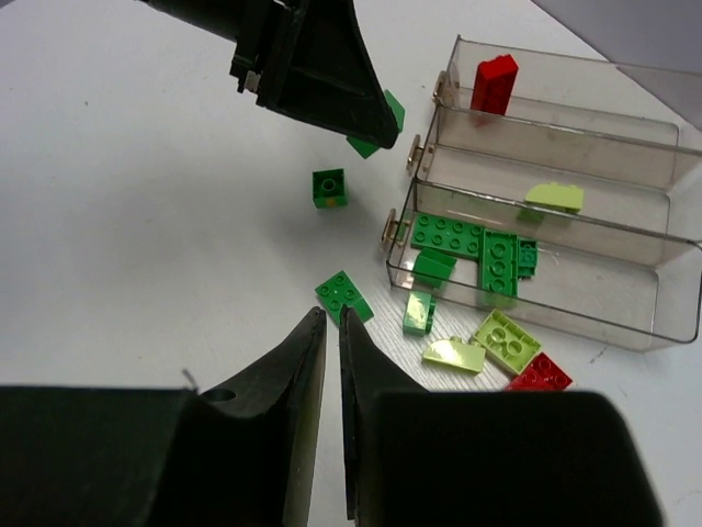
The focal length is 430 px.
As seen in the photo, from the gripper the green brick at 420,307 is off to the right.
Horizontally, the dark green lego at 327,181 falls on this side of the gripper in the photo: left
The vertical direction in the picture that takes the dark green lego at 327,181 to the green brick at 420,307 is down.
